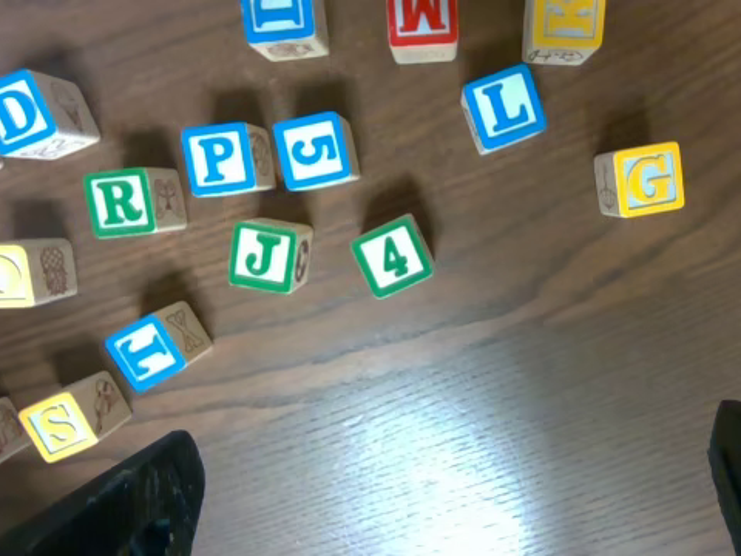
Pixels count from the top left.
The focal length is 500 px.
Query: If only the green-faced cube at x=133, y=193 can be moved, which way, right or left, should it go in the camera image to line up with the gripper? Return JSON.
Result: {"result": "right"}
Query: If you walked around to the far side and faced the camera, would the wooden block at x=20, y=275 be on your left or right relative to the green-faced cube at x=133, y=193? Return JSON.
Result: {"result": "right"}
